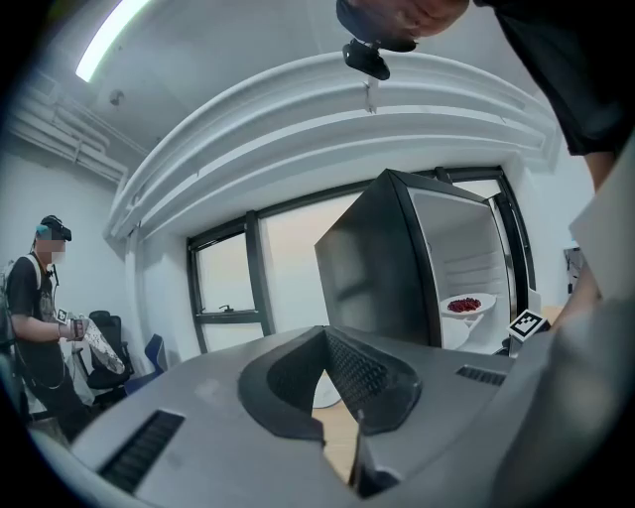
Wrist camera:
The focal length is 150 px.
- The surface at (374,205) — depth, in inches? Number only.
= 6.8
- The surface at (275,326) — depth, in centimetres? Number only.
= 112.0
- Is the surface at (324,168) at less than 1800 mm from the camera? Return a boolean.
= True
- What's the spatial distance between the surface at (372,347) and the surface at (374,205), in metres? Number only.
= 0.154
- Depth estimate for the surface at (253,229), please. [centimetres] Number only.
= 118.0
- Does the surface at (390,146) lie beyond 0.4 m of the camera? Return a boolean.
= True
